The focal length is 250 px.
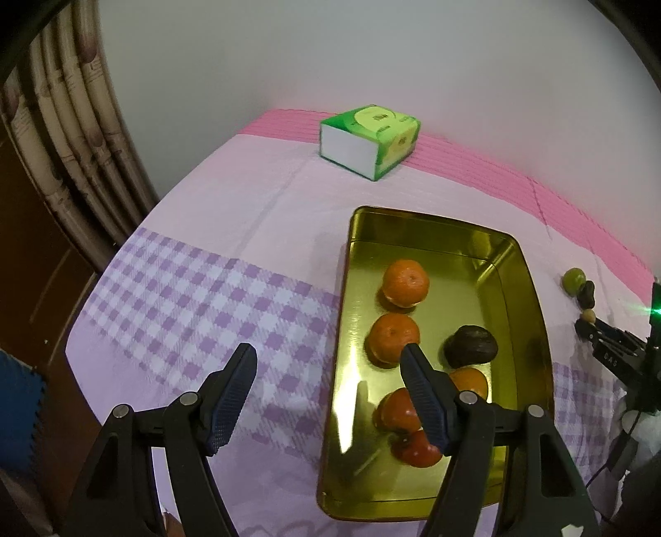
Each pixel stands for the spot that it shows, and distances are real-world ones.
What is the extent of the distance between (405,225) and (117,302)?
31.3 centimetres

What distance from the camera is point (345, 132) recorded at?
0.286 m

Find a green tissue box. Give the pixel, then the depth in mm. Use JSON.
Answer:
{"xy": [370, 141], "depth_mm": 274}

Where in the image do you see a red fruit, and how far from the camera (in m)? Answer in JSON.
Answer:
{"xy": [417, 448], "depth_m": 0.133}

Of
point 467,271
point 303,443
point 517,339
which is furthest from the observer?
point 467,271

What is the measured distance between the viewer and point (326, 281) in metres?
0.229

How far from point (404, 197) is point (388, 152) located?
6.3cm

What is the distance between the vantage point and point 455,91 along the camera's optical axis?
1.056 ft

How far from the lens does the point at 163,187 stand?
834 mm

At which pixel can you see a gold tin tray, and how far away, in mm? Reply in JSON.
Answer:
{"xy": [533, 314], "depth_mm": 172}

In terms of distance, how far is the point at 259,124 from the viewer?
414 mm

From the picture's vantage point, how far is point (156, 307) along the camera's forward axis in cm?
20.7

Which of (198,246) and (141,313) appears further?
(198,246)

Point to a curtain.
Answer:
(70, 136)

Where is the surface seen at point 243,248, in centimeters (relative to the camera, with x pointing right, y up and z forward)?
(-8.6, 3.3, 24.6)

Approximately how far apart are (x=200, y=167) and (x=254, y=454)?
38.0 centimetres

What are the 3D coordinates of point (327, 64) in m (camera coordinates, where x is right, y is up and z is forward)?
(-0.003, 0.415, 0.357)

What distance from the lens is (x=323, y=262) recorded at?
0.239 metres

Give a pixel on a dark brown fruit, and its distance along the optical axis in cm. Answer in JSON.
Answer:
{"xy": [471, 346], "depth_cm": 17.3}

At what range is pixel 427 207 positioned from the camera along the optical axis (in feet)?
0.965

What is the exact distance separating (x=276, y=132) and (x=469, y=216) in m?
0.344

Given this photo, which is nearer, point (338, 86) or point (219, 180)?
point (219, 180)
